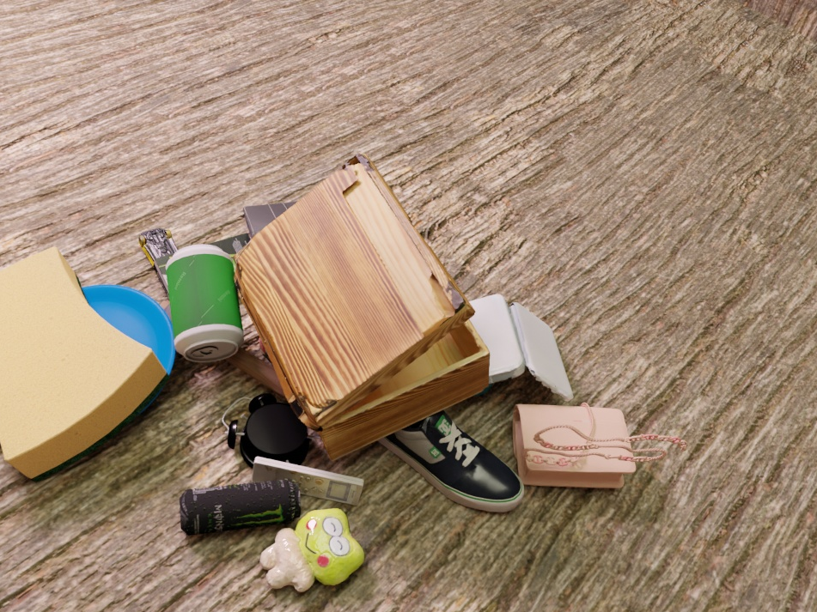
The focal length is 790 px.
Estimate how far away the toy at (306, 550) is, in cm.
91.9
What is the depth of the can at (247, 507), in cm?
93.4
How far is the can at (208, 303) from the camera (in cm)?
103.4
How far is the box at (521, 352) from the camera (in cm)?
117.3
